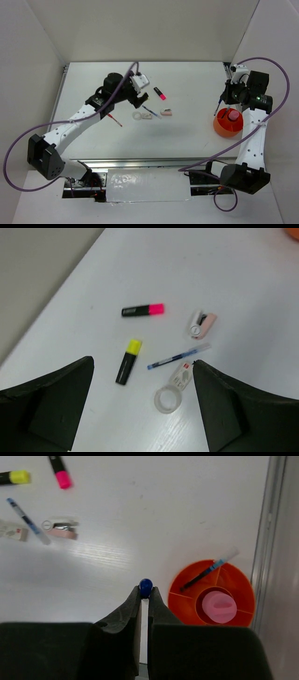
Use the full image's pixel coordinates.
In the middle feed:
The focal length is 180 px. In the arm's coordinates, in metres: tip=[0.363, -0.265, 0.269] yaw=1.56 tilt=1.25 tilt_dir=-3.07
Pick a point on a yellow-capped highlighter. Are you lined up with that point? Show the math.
Yellow-capped highlighter: pixel (129, 362)
Going straight down, the gripper lands at: (179, 391)
Error right in the picture ≈ -0.106 m
Error up in the picture ≈ 0.065 m
Picture right, in the arm's axes = (cos(yaw), sin(yaw)) = (cos(1.56), sin(1.56)) = (0.011, 1.000)
Picture up, in the arm's axes = (-sin(yaw), cos(yaw)) = (-1.000, 0.011)
Move = error right × picture right + error up × picture up = -0.106 × (0.011, 1.000) + 0.065 × (-1.000, 0.011) = (-0.066, -0.105) m
Target = tip + move = (0.363, -0.265) + (-0.066, -0.105) = (0.297, -0.370) m
Length of the move = √((-0.066)² + (-0.105)²) = 0.124 m
Lined up (within 0.02 m)? 0.124 ≥ 0.02, so no
